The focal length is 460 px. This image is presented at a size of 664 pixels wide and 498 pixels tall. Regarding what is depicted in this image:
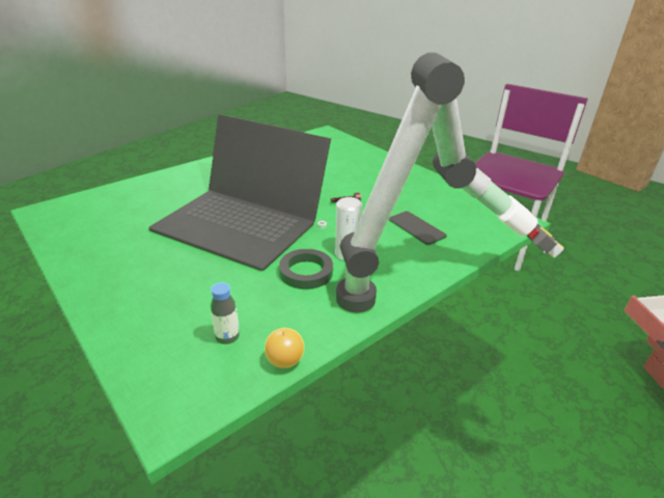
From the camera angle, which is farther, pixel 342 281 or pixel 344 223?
pixel 344 223

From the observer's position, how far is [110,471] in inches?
61.42

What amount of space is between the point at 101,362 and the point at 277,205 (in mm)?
558

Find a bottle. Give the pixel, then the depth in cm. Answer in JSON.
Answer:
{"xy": [224, 314], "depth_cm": 77.1}

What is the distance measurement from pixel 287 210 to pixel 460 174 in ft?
1.553

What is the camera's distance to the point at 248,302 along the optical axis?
902 mm

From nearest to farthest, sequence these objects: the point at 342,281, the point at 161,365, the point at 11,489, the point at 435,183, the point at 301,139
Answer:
the point at 161,365, the point at 342,281, the point at 301,139, the point at 435,183, the point at 11,489

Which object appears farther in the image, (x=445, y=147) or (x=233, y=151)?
(x=233, y=151)

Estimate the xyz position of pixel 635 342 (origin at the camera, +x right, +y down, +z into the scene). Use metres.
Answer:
(1.381, 0.427, 2.108)

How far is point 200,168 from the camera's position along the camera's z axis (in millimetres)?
1398

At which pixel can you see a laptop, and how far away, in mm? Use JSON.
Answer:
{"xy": [253, 193], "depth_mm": 1197}

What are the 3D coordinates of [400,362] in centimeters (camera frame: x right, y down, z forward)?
(29.5, 48.6, 198.2)

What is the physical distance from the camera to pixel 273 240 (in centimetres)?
106.1

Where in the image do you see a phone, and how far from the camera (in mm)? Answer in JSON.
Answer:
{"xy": [417, 227], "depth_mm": 1128}

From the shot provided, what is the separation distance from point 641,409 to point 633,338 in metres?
0.422

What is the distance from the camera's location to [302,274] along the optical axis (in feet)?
3.211

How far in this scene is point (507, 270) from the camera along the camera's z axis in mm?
2544

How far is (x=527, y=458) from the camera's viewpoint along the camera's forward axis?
1.632m

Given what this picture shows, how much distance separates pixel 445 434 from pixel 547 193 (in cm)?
130.9

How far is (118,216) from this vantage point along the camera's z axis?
115.9cm
